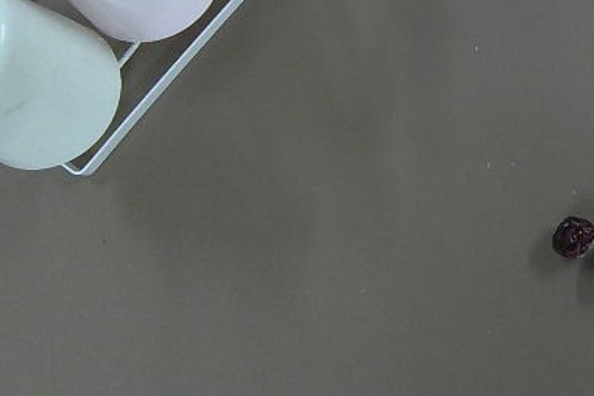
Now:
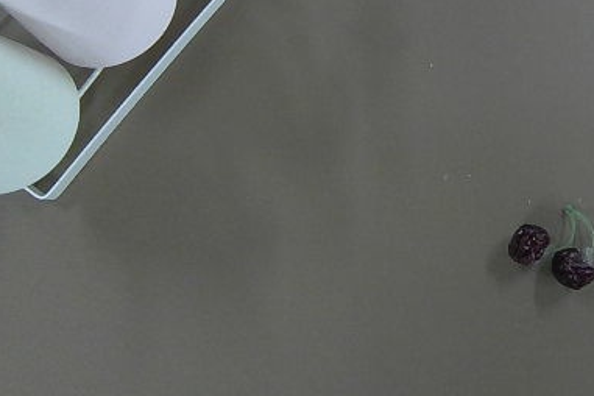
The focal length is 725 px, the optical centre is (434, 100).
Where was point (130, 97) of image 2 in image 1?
[168, 72]
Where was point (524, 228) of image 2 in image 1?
[570, 220]
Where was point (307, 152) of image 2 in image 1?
[347, 134]
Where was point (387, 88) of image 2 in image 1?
[430, 71]
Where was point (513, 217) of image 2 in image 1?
[558, 208]
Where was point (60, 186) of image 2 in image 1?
[96, 161]
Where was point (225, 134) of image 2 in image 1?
[263, 114]
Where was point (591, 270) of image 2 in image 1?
out of view
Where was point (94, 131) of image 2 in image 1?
[131, 106]
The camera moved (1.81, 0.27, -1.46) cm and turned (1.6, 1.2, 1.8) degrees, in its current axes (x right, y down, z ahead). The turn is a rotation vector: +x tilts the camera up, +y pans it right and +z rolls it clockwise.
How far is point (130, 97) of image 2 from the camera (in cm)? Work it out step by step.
Same point in image 1: (168, 72)
Lens distortion: small
Without the rotation = (168, 72) rotated by (-1.6, -1.2, -1.8) degrees = (150, 101)
Parallax in x = 150 - 130 = 20 px
Pixels from centre = 150 - 434 = -284 px
Depth = (focal length · move right - pixels from centre · move ahead) / parallax = (725 · 1.81 - (-284) · (-1.46)) / 20 = (1312.25 - 414.64) / 20 = 897.61 / 20 = 44.9 cm
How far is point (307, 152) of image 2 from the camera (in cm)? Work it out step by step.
Same point in image 1: (347, 134)
Lens distortion: small
Without the rotation = (347, 134) rotated by (-1.6, -1.2, -1.8) degrees = (333, 157)
Parallax in x = 333 - 307 = 26 px
Pixels from centre = 333 - 434 = -101 px
Depth = (focal length · move right - pixels from centre · move ahead) / parallax = (725 · 1.81 - (-101) · (-1.46)) / 26 = (1312.25 - 147.46) / 26 = 1164.79 / 26 = 44.8 cm
